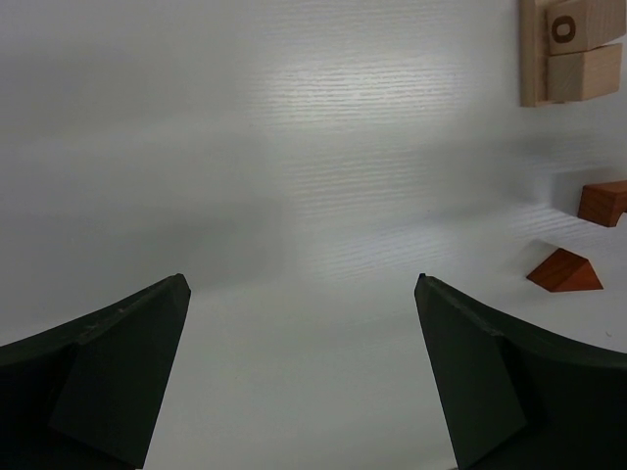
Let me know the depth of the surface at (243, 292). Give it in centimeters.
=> 28.1cm
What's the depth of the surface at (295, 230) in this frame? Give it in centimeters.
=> 27.5cm
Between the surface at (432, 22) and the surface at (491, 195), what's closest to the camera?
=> the surface at (432, 22)
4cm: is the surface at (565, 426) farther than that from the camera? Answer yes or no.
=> yes
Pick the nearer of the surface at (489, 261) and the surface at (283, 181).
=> the surface at (283, 181)
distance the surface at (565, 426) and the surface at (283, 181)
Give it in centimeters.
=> 22.0cm
